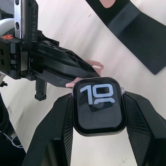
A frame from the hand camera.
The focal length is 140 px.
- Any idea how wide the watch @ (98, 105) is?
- 3.3 cm.
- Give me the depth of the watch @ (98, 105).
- 9.1 cm.
